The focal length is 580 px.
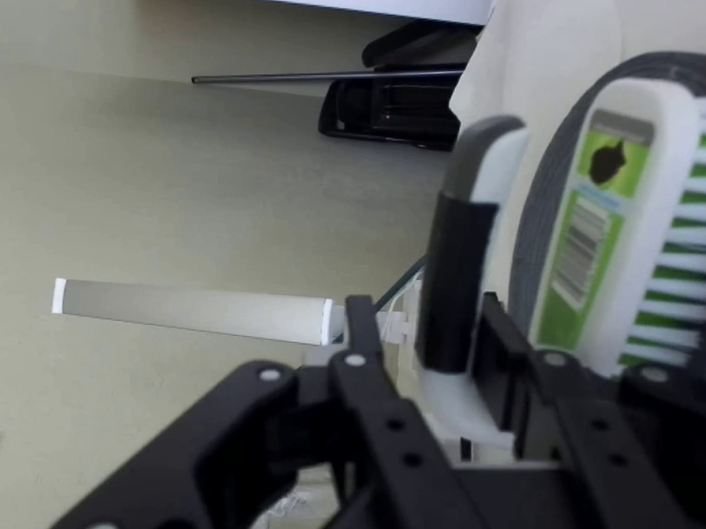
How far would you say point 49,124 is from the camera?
1475mm

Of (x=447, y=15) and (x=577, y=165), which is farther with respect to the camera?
(x=447, y=15)

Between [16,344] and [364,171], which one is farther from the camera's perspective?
[364,171]

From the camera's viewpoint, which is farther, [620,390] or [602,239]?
[602,239]

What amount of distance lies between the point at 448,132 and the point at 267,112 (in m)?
0.554

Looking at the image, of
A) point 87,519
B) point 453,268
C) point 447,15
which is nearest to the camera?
point 87,519

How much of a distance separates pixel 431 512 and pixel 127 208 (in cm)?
118.4

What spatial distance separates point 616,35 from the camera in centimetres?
29.6

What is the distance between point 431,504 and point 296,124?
1.668m

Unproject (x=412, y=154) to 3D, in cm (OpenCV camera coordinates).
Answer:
(15.7, -29.2, 156.4)

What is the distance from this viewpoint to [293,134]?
5.264ft

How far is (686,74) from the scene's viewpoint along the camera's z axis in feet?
0.556

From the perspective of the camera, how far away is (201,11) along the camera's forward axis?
1749mm

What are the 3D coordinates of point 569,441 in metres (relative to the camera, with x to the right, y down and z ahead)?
(0.034, 0.028, 0.094)

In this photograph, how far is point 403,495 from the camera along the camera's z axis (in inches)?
3.11

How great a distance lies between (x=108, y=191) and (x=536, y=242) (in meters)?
1.133

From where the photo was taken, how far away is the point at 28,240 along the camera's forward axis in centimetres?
100.7

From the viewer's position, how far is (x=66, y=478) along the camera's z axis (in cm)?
62.2

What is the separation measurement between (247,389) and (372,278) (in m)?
0.947

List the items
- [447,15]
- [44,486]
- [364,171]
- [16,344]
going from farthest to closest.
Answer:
1. [364,171]
2. [447,15]
3. [16,344]
4. [44,486]

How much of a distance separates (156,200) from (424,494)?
121.0 centimetres

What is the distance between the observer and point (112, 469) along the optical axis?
64.0 centimetres

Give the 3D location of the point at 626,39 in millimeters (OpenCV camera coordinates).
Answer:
(129, -107, 288)
